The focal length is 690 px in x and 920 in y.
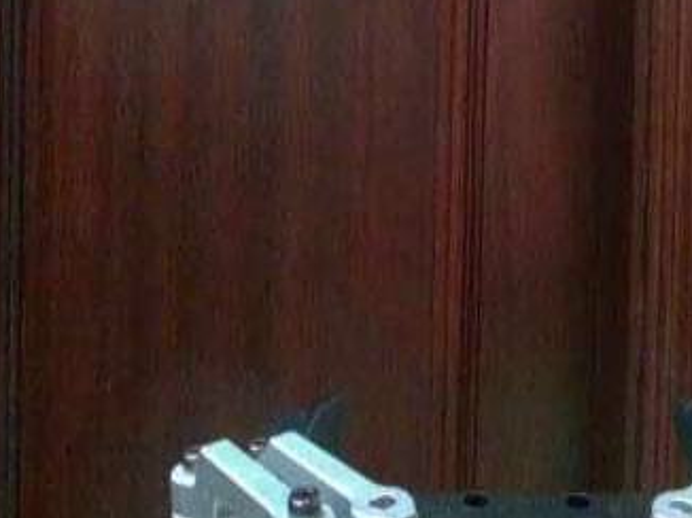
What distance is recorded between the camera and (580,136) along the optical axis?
646 millimetres

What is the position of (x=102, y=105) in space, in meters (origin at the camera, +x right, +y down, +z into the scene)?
(-0.224, -0.111, 0.696)

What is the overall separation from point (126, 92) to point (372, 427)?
33.7 centimetres

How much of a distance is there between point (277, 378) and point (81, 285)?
0.194 meters

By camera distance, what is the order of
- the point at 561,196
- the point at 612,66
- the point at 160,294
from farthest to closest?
the point at 160,294, the point at 561,196, the point at 612,66

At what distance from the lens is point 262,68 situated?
678 mm

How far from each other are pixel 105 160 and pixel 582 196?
460 mm

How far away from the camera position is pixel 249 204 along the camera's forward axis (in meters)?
0.689

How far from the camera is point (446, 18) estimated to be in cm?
65.5

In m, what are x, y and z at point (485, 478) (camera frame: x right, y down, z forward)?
(0.138, 0.161, 0.671)

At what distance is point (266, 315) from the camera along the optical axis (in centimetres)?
69.6

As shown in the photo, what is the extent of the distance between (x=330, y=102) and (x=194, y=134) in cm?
13.1

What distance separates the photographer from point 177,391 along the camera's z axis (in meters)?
0.710

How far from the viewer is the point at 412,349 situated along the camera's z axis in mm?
683

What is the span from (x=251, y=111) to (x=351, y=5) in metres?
0.123

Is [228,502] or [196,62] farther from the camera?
[196,62]

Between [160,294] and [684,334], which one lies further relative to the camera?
[160,294]

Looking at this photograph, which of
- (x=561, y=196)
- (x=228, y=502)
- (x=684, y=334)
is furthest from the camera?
(x=561, y=196)

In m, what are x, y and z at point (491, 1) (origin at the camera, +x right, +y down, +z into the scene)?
(0.143, -0.190, 0.648)

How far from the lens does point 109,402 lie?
71.7 centimetres

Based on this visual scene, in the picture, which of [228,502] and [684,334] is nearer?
[228,502]

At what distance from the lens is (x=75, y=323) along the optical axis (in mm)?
714

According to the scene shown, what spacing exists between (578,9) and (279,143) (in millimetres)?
309
